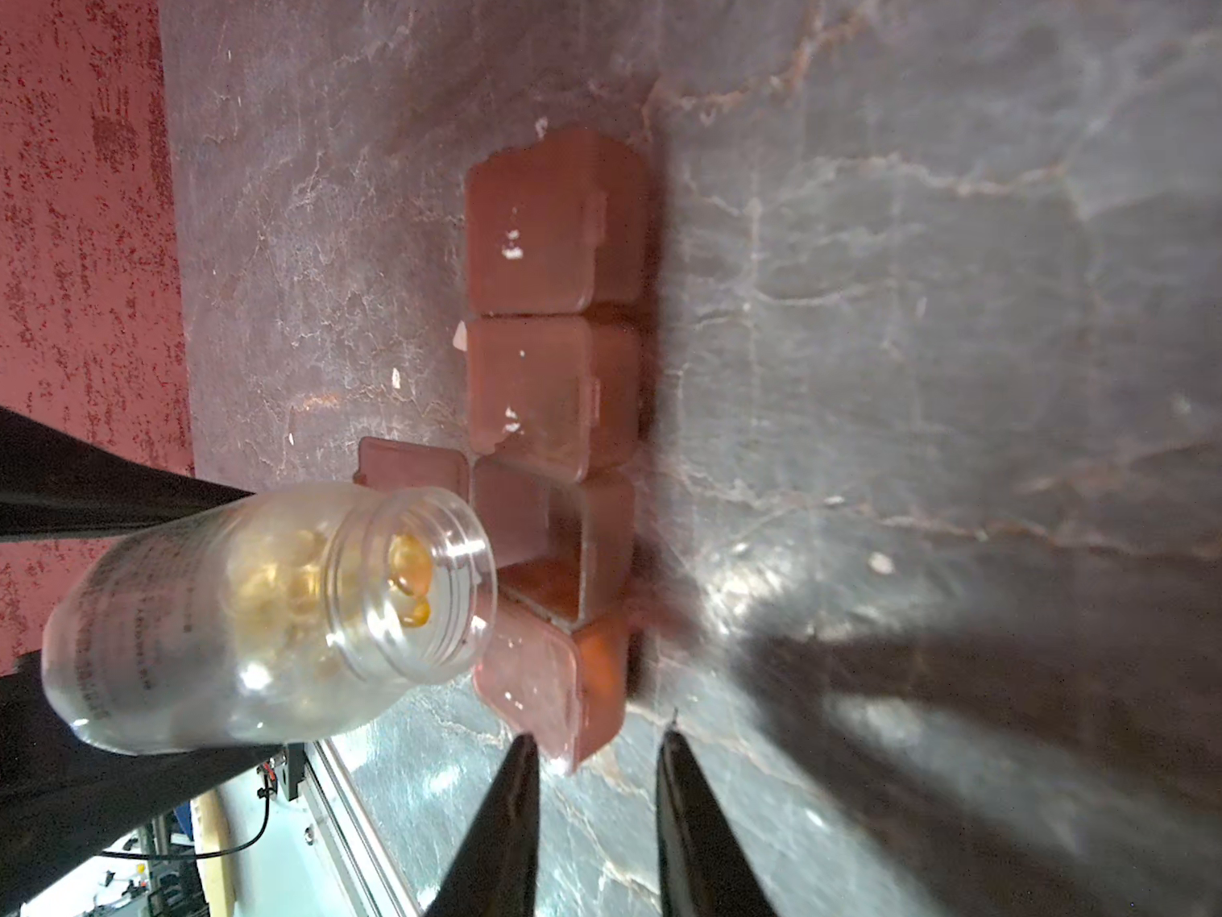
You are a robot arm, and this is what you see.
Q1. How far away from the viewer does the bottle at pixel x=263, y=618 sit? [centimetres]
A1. Maybe 10.0 cm.

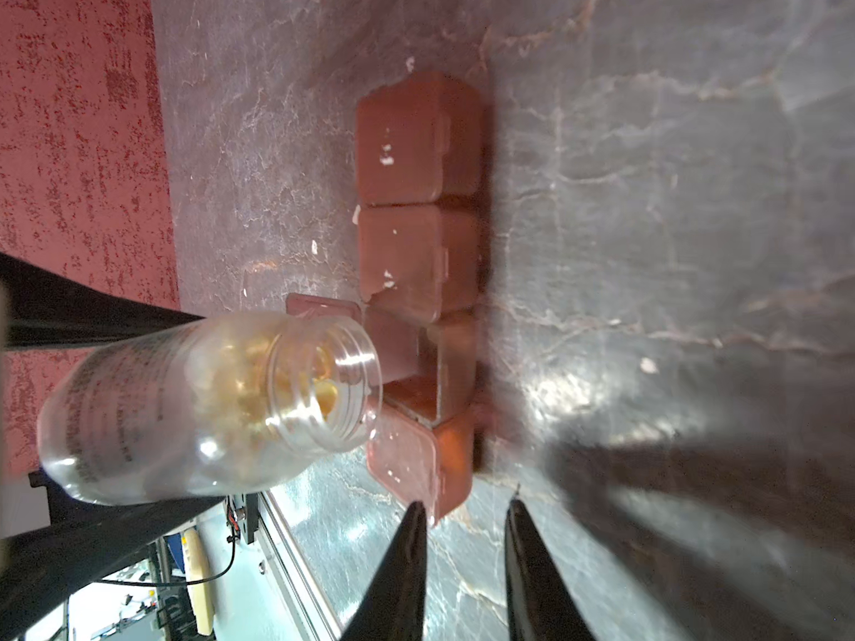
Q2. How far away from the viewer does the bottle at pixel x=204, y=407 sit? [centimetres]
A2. Maybe 9.5 cm.

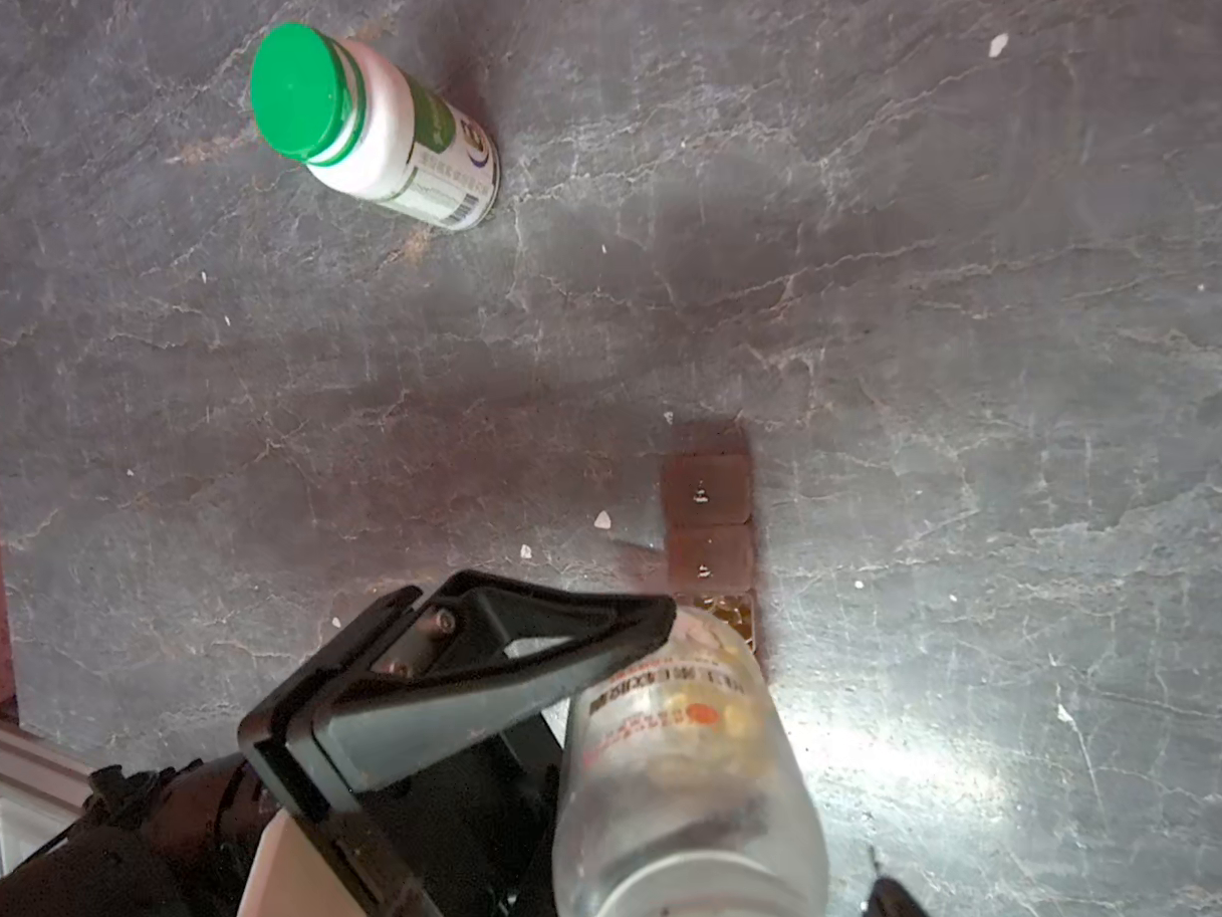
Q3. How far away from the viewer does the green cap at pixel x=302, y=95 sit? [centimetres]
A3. Maybe 24.0 cm.

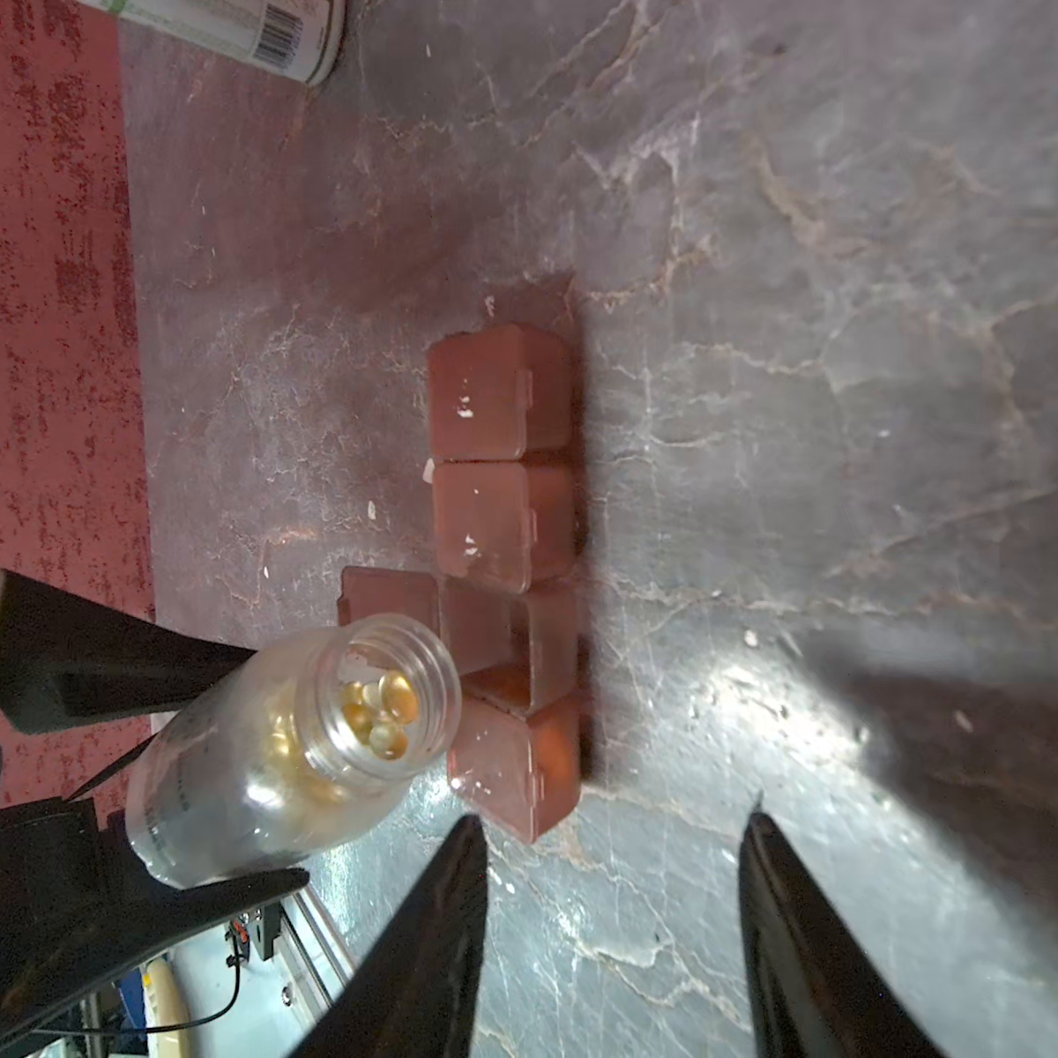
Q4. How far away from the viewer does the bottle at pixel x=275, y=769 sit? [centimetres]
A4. Maybe 13.4 cm.

